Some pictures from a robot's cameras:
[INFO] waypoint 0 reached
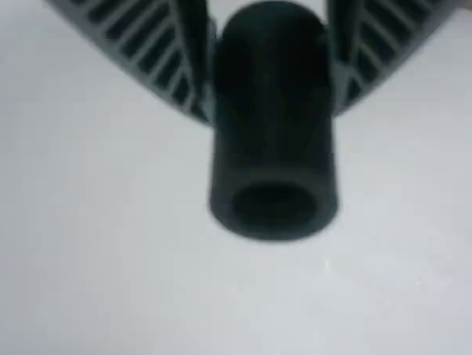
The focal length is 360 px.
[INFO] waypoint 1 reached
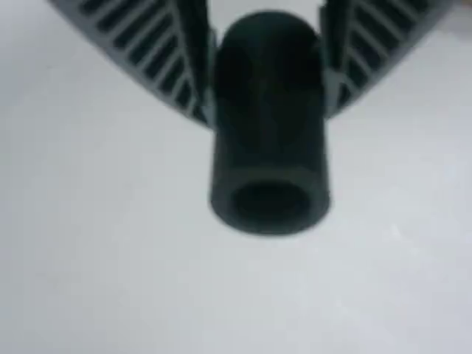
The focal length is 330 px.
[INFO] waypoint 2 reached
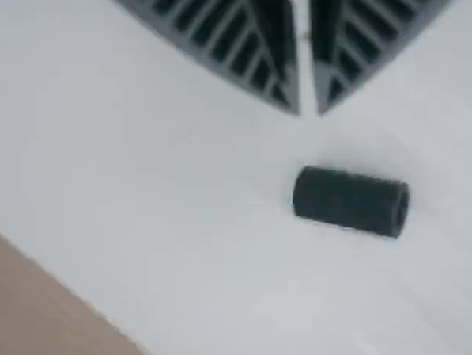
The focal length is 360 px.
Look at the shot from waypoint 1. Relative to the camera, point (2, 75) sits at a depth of 18.5 cm.
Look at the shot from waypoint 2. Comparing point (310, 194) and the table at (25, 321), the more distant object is point (310, 194).
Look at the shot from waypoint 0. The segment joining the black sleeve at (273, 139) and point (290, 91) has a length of 1.3 cm.
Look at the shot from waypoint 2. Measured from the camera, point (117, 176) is 24.6 cm away.
